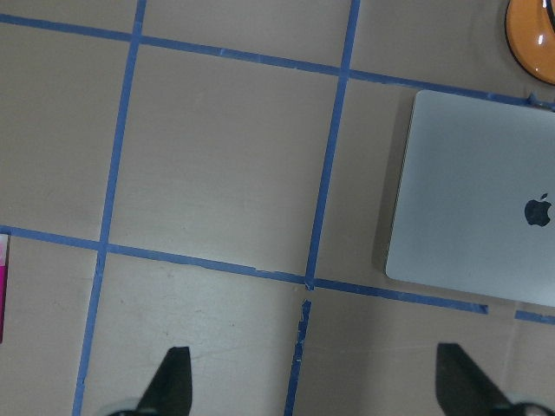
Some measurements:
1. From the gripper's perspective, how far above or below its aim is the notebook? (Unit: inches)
1.8 inches up
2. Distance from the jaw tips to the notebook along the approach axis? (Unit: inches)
11.7 inches
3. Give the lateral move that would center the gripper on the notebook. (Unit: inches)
7.7 inches right
